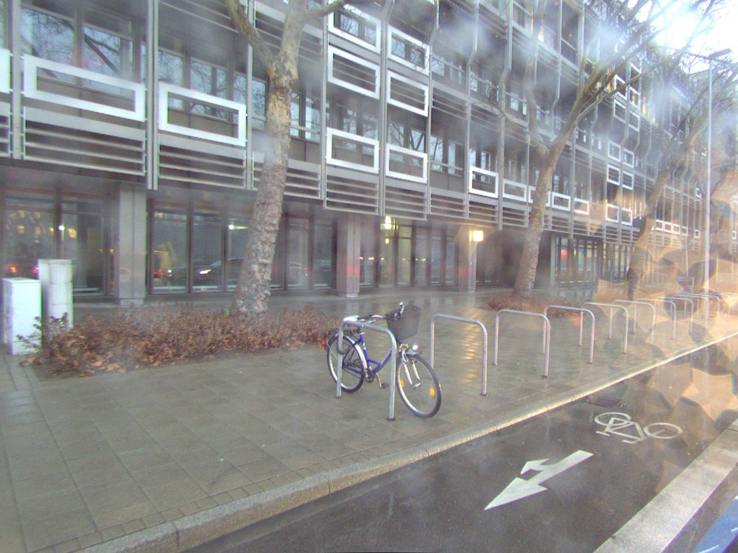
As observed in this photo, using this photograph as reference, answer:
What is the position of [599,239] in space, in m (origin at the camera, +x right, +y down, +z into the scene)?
(16.28, -2.49, 31.78)

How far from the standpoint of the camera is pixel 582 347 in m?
8.59

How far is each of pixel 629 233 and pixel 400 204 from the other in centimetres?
2238

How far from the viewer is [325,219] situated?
69.2ft

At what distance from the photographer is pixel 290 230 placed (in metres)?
18.6

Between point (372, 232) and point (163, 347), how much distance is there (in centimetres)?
1573

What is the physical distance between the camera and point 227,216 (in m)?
16.5

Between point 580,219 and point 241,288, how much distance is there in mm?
25146

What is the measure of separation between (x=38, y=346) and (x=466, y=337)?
7.14 m

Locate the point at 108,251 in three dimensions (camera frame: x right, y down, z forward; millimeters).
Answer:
(-7912, -743, 14173)

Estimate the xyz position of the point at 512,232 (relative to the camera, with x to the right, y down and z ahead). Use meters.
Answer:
(8.93, -2.61, 28.11)

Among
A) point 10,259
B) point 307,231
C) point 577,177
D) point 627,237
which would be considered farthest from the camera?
point 627,237

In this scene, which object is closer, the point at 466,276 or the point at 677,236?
the point at 466,276

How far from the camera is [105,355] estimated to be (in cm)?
630

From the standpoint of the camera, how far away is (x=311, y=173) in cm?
1480

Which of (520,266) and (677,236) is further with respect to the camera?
(677,236)

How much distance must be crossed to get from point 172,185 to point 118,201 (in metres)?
1.36

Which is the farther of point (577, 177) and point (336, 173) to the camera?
point (577, 177)

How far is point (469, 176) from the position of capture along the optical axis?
63.1 feet

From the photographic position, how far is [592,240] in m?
31.9

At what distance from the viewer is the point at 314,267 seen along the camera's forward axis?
23546mm

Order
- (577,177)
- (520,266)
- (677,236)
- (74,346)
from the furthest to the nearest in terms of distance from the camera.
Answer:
1. (677,236)
2. (577,177)
3. (520,266)
4. (74,346)

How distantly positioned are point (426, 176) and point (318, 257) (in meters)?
8.21
